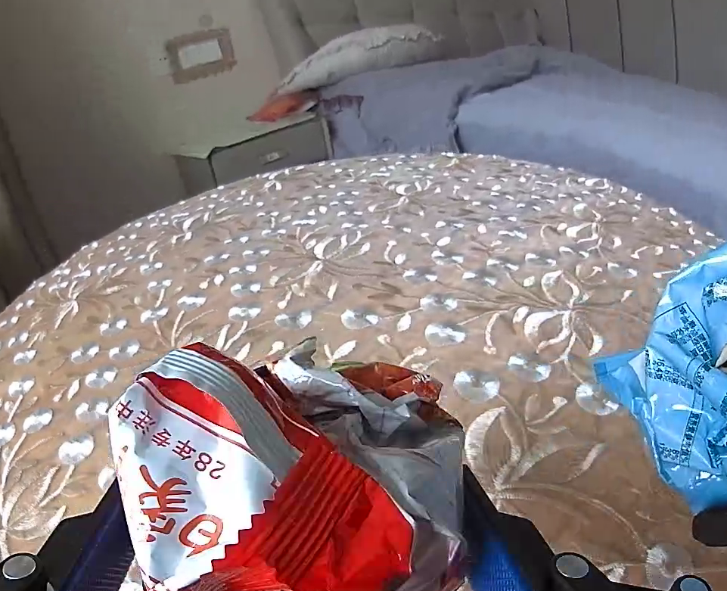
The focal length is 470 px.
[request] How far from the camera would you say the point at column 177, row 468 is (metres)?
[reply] 0.065 m
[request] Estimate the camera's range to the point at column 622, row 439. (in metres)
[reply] 0.195 m
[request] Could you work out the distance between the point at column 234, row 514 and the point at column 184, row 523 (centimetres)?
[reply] 0.9 cm
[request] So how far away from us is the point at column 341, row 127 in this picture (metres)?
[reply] 1.587 m
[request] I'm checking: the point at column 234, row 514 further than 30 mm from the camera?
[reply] Yes
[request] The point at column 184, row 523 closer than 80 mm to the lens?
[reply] Yes
